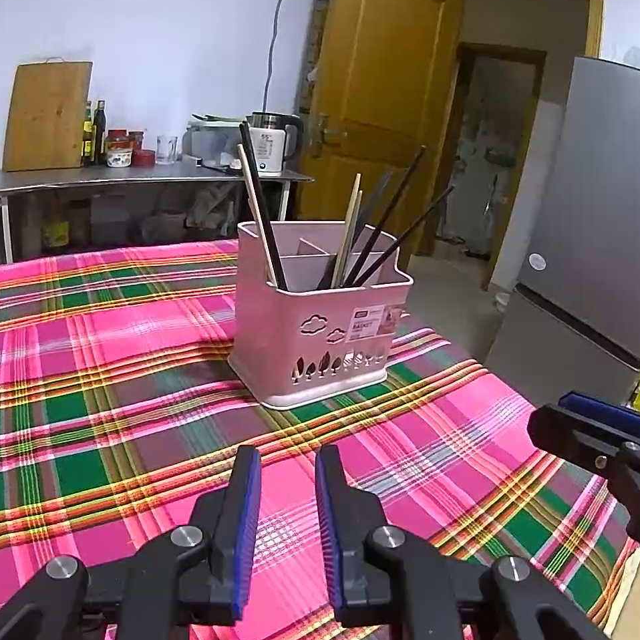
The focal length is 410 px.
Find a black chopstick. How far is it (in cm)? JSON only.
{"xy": [276, 258], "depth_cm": 31.5}
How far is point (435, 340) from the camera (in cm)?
50.9
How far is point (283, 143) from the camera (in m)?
1.36
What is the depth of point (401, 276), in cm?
38.9
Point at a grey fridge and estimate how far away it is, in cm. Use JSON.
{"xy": [628, 196], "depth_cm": 75.2}
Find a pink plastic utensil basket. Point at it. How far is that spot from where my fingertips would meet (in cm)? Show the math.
Where the fingertips would meet: at (291, 458), depth ≈ 13.1 cm
Pink plastic utensil basket: at (305, 343), depth ≈ 33.9 cm
Ahead = object depth - fingertip depth = 33.9 - 13.1 = 20.8 cm
Right of the fingertips ≈ 1.1 cm
Down from the fingertips ≈ -4.1 cm
Distance = sqrt(ahead^2 + right^2 + down^2) = sqrt(20.8^2 + 1.1^2 + (-4.1)^2) = 21.2 cm
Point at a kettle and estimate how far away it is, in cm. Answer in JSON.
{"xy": [276, 132], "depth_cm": 131.3}
